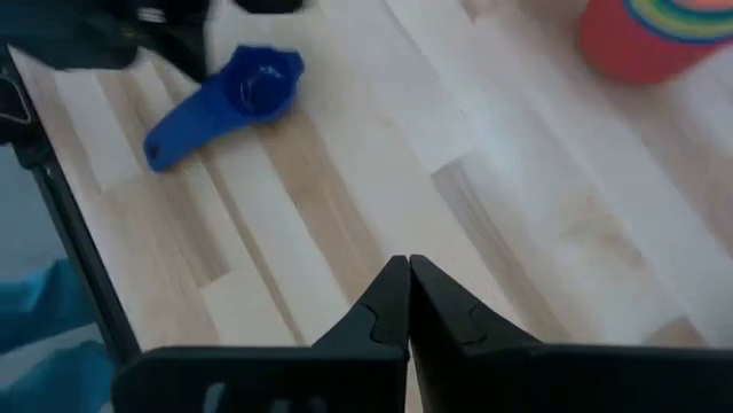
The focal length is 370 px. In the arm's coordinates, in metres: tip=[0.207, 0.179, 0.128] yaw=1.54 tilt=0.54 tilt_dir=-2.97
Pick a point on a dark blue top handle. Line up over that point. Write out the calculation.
Dark blue top handle: at (245, 96)
Going straight down, the gripper lands at: (412, 271)
Error right in the image ≈ -0.114 m
Error up in the image ≈ 0.120 m
Image right, in the arm's axes = (cos(yaw), sin(yaw)) = (cos(1.54), sin(1.54)) = (0.031, 1.000)
Image up, in the arm's axes = (-sin(yaw), cos(yaw)) = (-1.000, 0.031)
Move = error right * image right + error up * image up = -0.114 * (0.031, 1.000) + 0.120 * (-1.000, 0.031) = (-0.124, -0.110) m
Goal = tip + move = (0.207, 0.179) + (-0.124, -0.110) = (0.083, 0.069) m
Distance to move = sqrt((-0.124)^2 + (-0.110)^2) = 0.166 m
Lined up already (within 0.02 m)? 0.166 >= 0.02, so no
